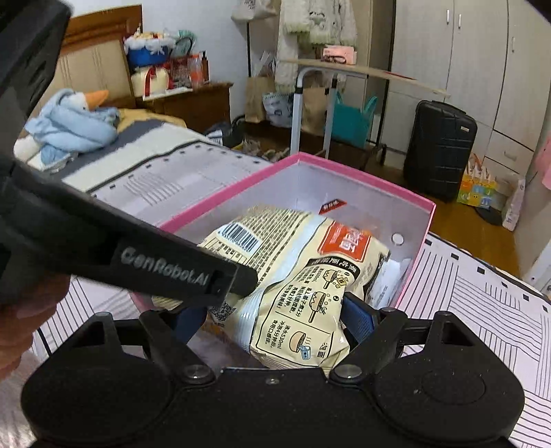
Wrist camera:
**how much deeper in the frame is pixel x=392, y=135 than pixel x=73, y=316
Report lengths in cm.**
114.5

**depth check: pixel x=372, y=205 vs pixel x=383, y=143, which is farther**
pixel x=383, y=143

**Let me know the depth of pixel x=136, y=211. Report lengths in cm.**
42.2

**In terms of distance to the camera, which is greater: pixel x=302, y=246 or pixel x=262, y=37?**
pixel x=262, y=37

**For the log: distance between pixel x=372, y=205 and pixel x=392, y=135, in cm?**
137.9

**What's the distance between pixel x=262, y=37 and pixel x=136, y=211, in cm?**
167.5

